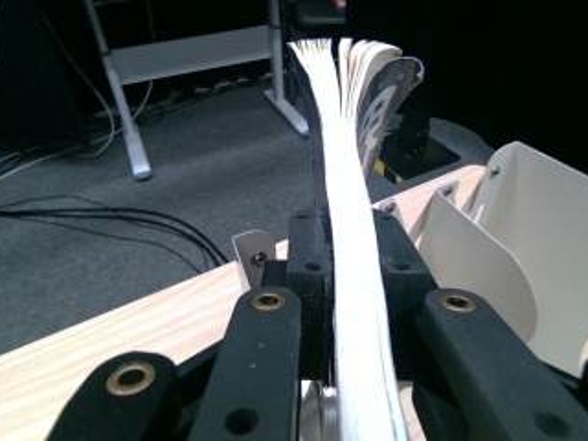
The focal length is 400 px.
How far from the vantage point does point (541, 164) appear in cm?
27.1

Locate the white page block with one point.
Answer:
(357,276)

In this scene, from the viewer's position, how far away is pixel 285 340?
0.207ft

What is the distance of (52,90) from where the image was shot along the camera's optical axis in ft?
4.699

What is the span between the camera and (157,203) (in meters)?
1.536

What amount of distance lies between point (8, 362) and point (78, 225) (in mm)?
1223

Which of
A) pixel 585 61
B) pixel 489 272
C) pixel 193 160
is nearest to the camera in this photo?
pixel 489 272

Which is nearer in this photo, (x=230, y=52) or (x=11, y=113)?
(x=11, y=113)

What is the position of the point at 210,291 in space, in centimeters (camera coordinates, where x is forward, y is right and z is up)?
(40.7, -8.4, -7.2)

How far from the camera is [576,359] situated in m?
0.298

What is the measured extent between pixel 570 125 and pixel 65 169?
1847 mm

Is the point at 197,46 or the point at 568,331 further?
the point at 197,46

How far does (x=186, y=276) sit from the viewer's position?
49.45 inches

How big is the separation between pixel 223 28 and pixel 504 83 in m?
1.298

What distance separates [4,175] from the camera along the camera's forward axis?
1719mm

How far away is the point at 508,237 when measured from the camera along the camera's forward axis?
319mm

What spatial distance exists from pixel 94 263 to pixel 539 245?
132.4 cm

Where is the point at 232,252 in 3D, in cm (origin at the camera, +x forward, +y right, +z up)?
(133.0, -20.3, -10.7)
